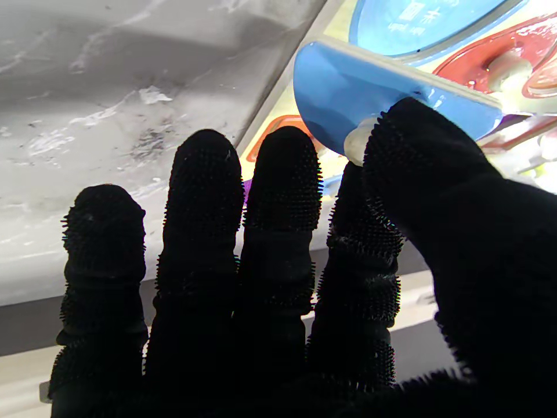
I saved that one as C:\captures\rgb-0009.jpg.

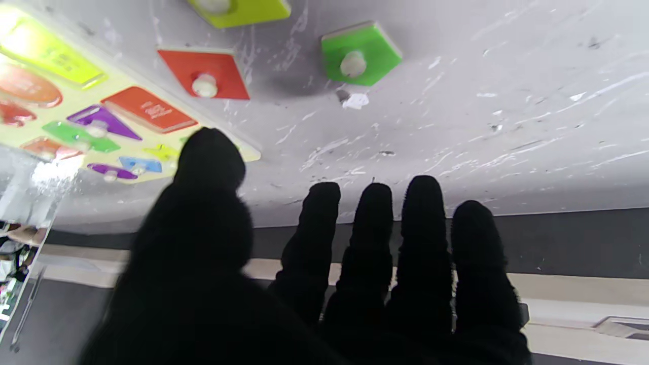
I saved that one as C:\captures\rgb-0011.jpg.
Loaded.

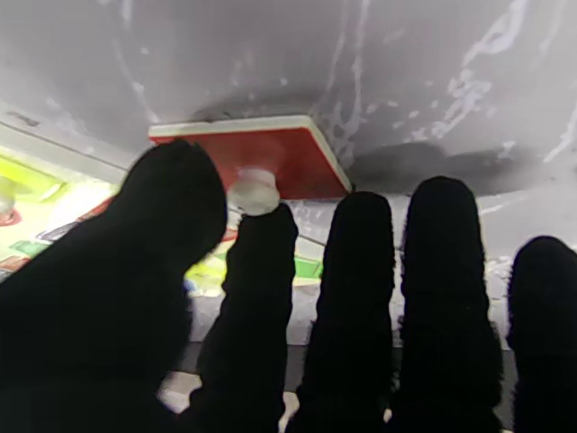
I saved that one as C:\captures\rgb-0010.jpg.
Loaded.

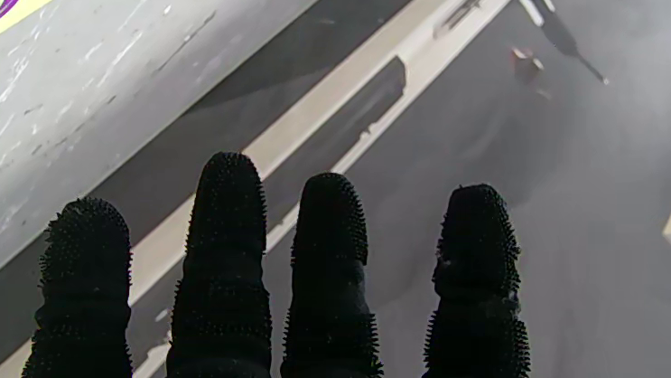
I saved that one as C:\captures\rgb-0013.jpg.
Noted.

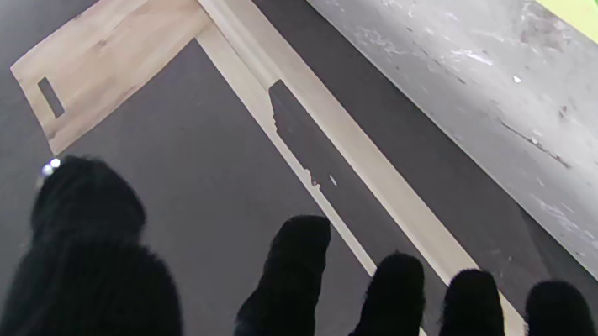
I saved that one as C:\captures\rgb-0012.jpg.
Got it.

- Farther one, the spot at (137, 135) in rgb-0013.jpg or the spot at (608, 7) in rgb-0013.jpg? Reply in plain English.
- The spot at (608, 7) in rgb-0013.jpg sits farther back.
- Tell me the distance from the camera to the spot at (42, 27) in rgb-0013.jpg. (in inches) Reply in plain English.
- The spot at (42, 27) in rgb-0013.jpg sits about 9.1 inches away.
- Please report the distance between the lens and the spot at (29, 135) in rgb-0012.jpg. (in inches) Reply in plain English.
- Maybe 25.8 inches.
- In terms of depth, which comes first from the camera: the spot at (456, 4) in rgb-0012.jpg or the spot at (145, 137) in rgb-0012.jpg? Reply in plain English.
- That's the spot at (456, 4) in rgb-0012.jpg.
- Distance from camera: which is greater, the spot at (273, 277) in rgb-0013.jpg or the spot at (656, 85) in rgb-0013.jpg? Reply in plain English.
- The spot at (656, 85) in rgb-0013.jpg is the more distant one.
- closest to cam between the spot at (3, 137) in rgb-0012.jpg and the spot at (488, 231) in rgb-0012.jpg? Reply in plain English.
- The spot at (488, 231) in rgb-0012.jpg.
